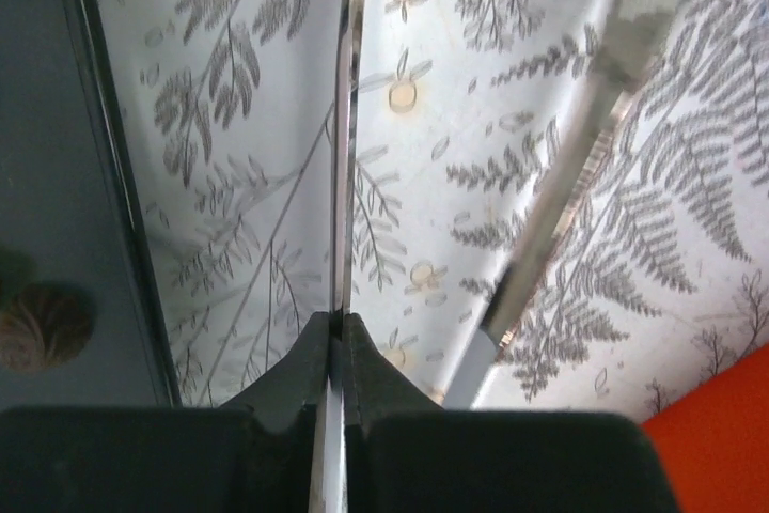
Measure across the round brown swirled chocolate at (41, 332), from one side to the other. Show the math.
Physical size: about 2.6 cm
Edge pixels: (12, 303), (68, 359)
Apparent size = sqrt((68 - 12)^2 + (359 - 303)^2) = 79 px
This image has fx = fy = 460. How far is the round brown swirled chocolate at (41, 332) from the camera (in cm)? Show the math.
Depth = focal length * physical size / apparent size = 460 * 2.6 / 79 = 15.1 cm
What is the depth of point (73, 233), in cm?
15.2
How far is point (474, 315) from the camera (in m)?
0.16
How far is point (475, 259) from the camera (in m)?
0.15
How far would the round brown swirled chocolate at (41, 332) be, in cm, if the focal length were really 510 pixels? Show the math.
Depth = focal length * physical size / apparent size = 510 * 2.6 / 79 = 16.8 cm
